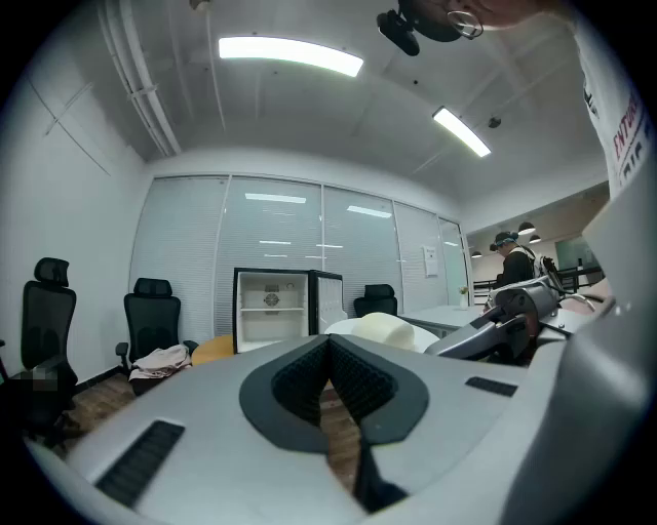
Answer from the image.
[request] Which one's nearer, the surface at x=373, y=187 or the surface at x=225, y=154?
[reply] surface at x=225, y=154
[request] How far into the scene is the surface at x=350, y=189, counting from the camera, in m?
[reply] 1.87
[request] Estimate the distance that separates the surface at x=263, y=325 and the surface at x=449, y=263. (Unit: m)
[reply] 2.94
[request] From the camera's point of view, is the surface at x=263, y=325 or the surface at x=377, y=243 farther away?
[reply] surface at x=377, y=243
